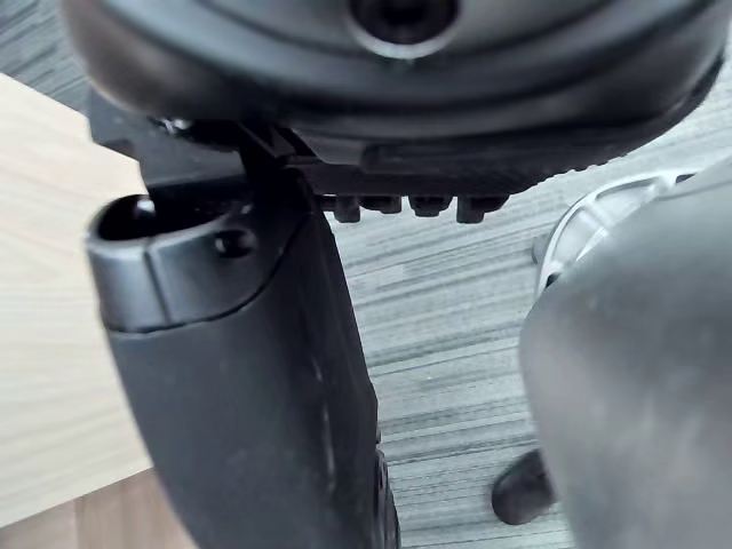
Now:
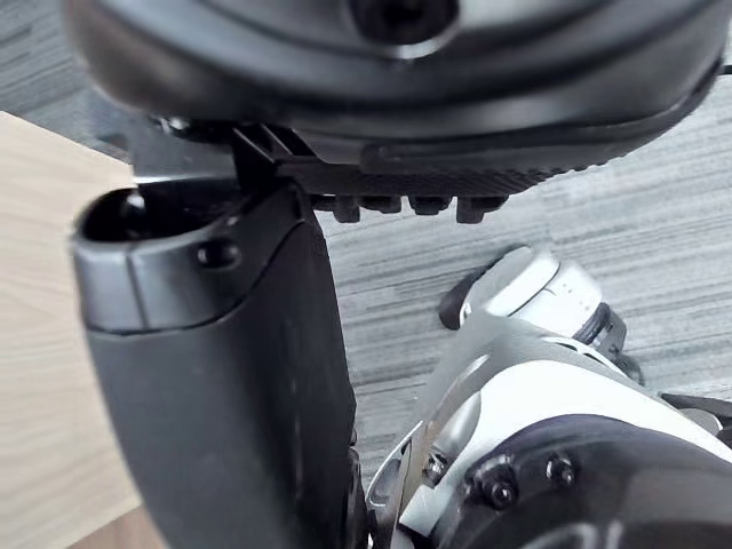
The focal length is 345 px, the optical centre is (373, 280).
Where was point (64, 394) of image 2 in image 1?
[68, 350]
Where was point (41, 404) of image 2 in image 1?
[44, 356]
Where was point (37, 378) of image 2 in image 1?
[41, 330]
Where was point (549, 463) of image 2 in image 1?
moved
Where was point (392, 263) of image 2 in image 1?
[401, 241]
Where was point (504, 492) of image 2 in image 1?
moved
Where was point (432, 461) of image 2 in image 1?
moved
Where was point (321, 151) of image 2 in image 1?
on the gripper
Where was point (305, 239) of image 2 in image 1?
on the gripper
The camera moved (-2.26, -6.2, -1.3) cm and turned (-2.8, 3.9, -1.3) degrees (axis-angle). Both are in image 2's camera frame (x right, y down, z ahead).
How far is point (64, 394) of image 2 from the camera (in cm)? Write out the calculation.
Same point in image 1: (68, 350)
Lens distortion: small
Without the rotation = (68, 350) rotated by (2.8, -3.9, 1.3) degrees = (25, 329)
Parallax in y = 329 - 394 = -65 px
Pixels from centre = 329 - 280 = 49 px
Depth = (focal length · move down - pixels from centre · move ahead) / parallax = (345 · (-6.2) - 49 · (-1.3)) / (-65) = (-2139 - (-63.7)) / (-65) = -2075.3 / (-65) = 31.9 cm
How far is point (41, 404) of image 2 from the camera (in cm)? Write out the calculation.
Same point in image 1: (44, 356)
Lens distortion: small
Without the rotation = (44, 356) rotated by (2.8, -3.9, 1.3) degrees = (-2, 335)
Parallax in y = 335 - 404 = -69 px
Pixels from centre = 335 - 280 = 55 px
Depth = (focal length · move down - pixels from centre · move ahead) / parallax = (345 · (-6.2) - 55 · (-1.3)) / (-69) = (-2139 - (-71.5)) / (-69) = -2067.5 / (-69) = 30.0 cm
